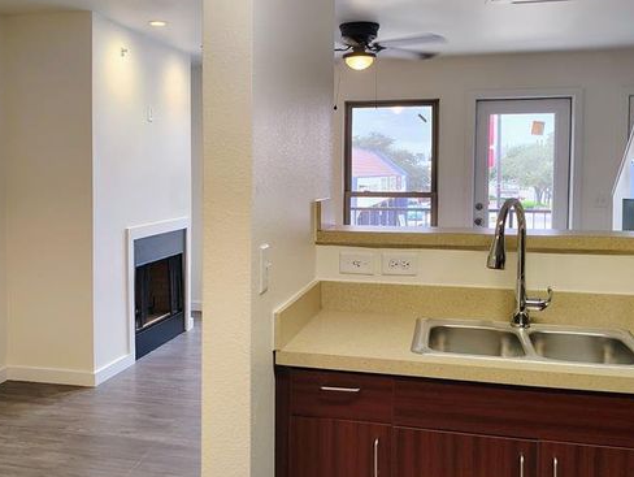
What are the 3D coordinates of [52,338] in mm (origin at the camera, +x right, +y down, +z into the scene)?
(-1740, 659, 4436)

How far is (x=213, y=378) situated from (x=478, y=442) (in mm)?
722

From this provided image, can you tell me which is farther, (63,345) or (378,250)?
(63,345)

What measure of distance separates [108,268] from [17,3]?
178 cm

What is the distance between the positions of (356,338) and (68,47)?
311 centimetres

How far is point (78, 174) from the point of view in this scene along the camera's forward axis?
4.29 meters

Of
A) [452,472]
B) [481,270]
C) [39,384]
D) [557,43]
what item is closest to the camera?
[452,472]

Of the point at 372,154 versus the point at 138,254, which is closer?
the point at 138,254

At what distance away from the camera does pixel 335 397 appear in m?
1.97

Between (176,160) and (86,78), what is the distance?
4.66ft

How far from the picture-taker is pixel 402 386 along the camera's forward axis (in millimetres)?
1931

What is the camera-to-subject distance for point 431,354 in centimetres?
196

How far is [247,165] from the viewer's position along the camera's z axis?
170cm

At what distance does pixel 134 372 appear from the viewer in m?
4.76

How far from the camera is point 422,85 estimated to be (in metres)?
6.71

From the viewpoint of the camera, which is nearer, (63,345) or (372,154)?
(63,345)

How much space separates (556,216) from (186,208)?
346cm

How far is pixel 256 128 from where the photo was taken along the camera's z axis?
1724 mm

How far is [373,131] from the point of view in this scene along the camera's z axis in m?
6.87

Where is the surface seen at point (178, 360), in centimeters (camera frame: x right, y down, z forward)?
(-102, 90, 507)

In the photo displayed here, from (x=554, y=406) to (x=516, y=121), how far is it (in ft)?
17.2

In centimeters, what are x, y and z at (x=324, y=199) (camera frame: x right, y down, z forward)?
(2, -14, 254)

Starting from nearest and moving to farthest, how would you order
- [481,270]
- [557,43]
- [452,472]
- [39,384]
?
[452,472], [481,270], [39,384], [557,43]
